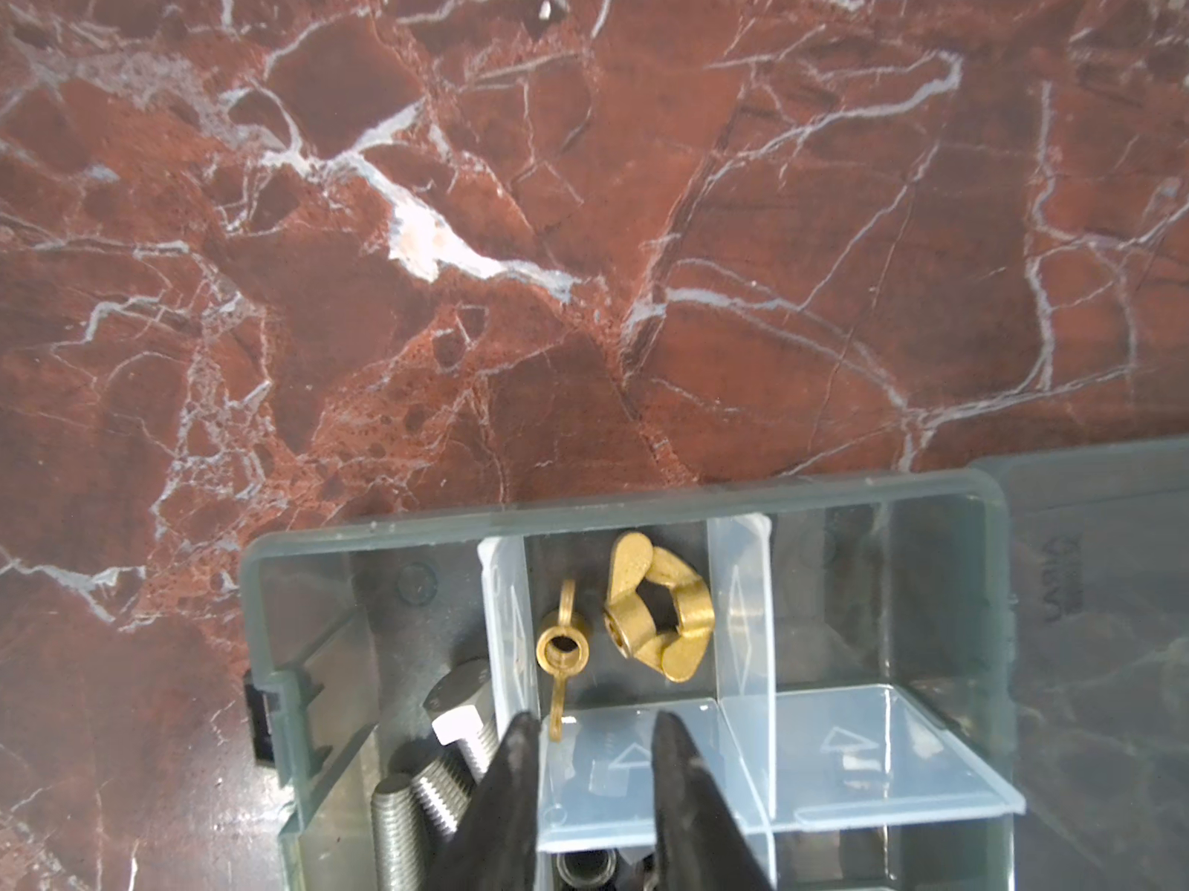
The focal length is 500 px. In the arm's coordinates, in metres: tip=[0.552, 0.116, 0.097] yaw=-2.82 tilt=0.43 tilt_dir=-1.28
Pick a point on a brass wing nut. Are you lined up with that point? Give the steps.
Brass wing nut: pixel (669, 651)
Spot straight below the gripper: (594, 593)
Offset right in the image ≈ 0.024 m
Offset up in the image ≈ -0.015 m
Image right, in the arm's axes = (cos(yaw), sin(yaw)) = (cos(-2.82), sin(-2.82)) = (-0.949, -0.316)
Image up, in the arm's axes = (-sin(yaw), cos(yaw)) = (0.316, -0.949)
Move = offset right × image right + offset up × image up = 0.024 × (-0.949, -0.316) + (-0.015) × (0.316, -0.949) = (-0.028, 0.007) m
Goal = tip + move = (0.552, 0.116) + (-0.028, 0.007) = (0.524, 0.123) m
Distance to move = √((-0.028)² + 0.007²) = 0.029 m
Lined up (within 0.02 m)? 0.029 ≥ 0.02, so no
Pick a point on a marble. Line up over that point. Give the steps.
Marble: pixel (318, 261)
Spot straight below the gripper: (594, 593)
Offset right in the image ≈ -0.093 m
Offset up in the image ≈ 0.106 m
Image right, in the arm's axes = (cos(yaw), sin(yaw)) = (cos(-2.82), sin(-2.82)) = (-0.949, -0.316)
Image up, in the arm's axes = (-sin(yaw), cos(yaw)) = (0.316, -0.949)
Move = offset right × image right + offset up × image up = -0.093 × (-0.949, -0.316) + 0.106 × (0.316, -0.949) = (0.122, -0.071) m
Goal = tip + move = (0.552, 0.116) + (0.122, -0.071) = (0.674, 0.045) m
Distance to move = √(0.122² + (-0.071)²) = 0.141 m
Lined up to begin with (within 0.02 m)? 0.141 ≥ 0.02, so no
